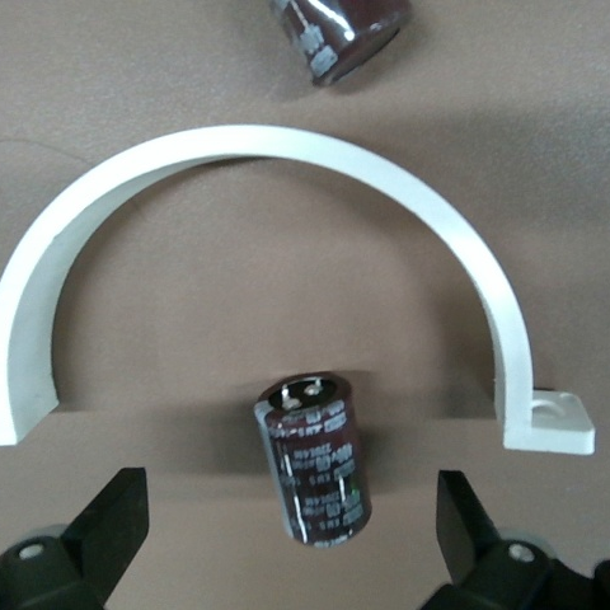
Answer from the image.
- from the fingertips, is the dark electrolytic capacitor located at column 306, row 418 under 2 centimetres away
- No
